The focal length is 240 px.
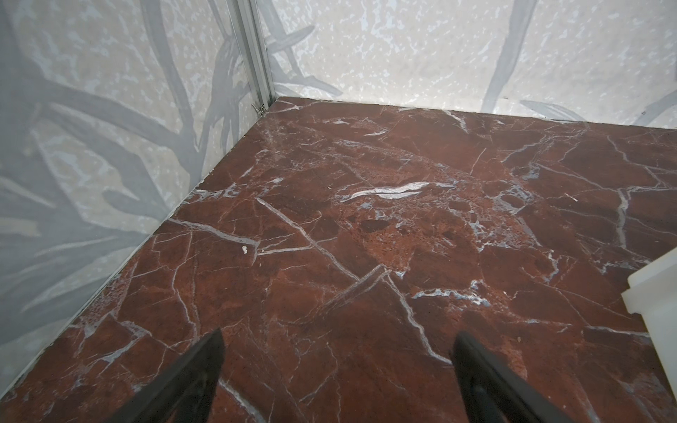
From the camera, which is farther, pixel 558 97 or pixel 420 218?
pixel 558 97

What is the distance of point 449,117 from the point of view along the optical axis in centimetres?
35.3

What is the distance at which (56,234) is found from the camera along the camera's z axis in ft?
0.705

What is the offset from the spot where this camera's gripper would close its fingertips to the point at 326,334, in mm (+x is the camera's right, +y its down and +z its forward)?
(-7, 31, 74)

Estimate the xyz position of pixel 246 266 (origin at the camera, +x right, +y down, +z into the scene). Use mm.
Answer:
(-79, 46, 207)

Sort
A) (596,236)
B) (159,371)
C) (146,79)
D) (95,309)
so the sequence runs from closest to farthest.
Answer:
(159,371) → (95,309) → (596,236) → (146,79)

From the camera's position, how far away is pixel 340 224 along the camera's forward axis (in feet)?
0.759

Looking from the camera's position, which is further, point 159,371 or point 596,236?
point 596,236

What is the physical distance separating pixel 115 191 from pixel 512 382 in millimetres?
349

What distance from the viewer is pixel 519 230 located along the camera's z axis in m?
0.218

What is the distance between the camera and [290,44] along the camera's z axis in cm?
39.9

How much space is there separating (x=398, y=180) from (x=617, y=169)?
0.793 ft

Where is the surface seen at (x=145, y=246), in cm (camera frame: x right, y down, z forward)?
(-18.1, 3.2, 22.5)

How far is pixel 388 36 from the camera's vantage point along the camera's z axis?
0.359 m

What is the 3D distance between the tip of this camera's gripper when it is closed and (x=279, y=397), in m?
0.084

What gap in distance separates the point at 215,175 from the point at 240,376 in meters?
0.211

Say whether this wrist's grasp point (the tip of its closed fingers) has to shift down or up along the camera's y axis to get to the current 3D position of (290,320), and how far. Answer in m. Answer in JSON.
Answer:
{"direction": "down", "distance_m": 0.025}

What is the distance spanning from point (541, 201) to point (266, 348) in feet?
0.925

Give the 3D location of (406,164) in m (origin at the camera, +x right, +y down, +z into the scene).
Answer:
(0.083, -0.051, 0.286)

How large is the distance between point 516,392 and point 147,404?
9.7 centimetres

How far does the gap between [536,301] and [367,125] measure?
268mm

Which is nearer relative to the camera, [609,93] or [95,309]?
[95,309]

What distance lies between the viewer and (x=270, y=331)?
17.1cm

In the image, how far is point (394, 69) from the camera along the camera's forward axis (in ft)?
1.266

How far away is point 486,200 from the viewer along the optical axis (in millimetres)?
243

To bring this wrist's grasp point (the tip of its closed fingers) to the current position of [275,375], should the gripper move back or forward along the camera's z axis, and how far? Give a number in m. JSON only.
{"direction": "forward", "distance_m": 0.059}

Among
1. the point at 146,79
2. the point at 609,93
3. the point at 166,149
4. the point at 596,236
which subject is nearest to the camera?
the point at 596,236
